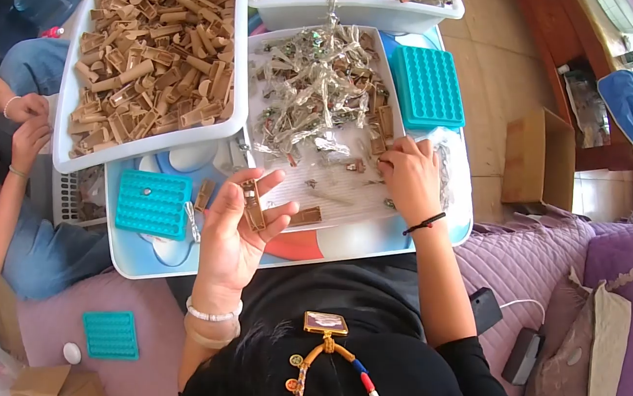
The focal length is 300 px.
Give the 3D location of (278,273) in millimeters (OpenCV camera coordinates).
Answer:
(-55, 109, 424)

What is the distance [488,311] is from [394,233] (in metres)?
0.27

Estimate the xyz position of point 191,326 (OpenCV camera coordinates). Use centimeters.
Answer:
(-13.7, 13.5, 28.5)

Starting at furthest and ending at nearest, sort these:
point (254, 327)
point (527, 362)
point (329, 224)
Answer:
point (527, 362) → point (329, 224) → point (254, 327)

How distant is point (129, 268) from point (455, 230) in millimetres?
516

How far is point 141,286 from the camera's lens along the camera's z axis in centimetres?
49.3

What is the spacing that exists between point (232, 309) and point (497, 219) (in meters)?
1.07

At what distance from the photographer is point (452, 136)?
1.475 ft

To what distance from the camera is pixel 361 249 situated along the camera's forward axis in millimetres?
427

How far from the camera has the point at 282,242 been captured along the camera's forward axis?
41.7 cm

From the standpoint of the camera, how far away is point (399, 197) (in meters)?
0.36

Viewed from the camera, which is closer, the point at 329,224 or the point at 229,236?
the point at 229,236

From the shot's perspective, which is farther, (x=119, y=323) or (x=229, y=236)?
(x=119, y=323)

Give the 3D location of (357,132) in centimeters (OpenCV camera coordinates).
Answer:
(5.9, -9.7, 43.4)

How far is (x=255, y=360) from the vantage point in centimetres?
22.4

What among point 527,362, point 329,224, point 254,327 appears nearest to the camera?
point 254,327

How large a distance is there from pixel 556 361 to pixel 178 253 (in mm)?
806

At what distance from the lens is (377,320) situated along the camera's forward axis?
35.5 cm

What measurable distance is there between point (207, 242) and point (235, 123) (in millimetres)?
134

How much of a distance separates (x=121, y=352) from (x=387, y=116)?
0.63 m

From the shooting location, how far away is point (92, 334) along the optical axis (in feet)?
1.41

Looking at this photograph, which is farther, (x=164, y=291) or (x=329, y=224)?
(x=164, y=291)

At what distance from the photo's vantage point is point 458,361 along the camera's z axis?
28.3 centimetres
